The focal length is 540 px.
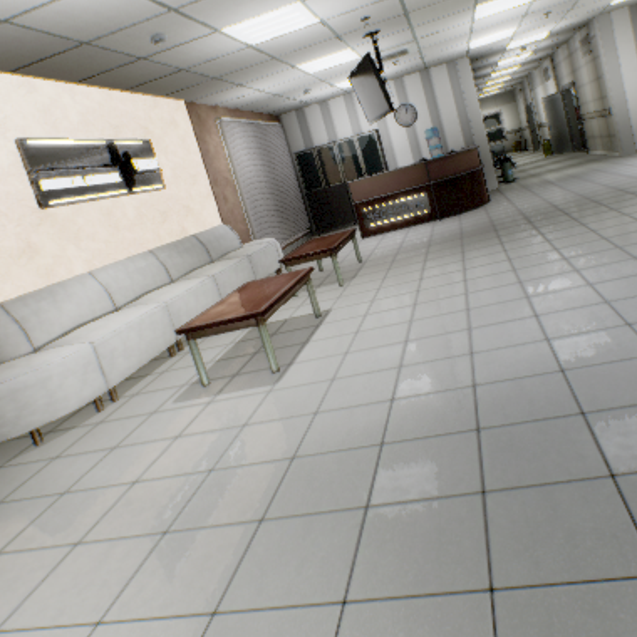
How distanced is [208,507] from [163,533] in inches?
9.0

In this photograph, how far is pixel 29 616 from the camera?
2.47 meters

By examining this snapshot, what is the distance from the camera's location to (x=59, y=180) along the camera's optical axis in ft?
19.1

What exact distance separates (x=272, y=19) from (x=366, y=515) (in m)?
5.50

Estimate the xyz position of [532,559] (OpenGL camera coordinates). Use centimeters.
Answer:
(72, -79, -187)

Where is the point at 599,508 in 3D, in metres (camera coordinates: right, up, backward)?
(1.02, -0.67, -1.98)

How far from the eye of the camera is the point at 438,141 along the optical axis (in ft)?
42.4

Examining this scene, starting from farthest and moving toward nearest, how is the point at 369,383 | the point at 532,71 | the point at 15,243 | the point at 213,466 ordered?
the point at 532,71, the point at 15,243, the point at 369,383, the point at 213,466

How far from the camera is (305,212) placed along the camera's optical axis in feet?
45.4

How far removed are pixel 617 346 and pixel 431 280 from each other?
2.88 metres

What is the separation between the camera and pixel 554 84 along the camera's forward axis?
17346 mm

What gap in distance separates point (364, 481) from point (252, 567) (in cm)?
61

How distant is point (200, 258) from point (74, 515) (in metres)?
5.19

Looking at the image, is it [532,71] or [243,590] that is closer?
[243,590]

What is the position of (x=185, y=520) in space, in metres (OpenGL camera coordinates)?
(-0.63, -0.95, -2.79)

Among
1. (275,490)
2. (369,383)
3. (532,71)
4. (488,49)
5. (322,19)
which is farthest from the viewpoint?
(532,71)

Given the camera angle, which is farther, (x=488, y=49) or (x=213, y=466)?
(x=488, y=49)

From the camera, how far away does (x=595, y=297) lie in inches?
155

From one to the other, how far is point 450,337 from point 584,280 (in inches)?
53.5

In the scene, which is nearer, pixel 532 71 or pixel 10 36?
pixel 10 36

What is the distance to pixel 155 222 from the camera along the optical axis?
7570mm

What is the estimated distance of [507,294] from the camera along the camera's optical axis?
464 centimetres

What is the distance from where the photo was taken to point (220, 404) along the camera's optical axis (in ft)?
13.6
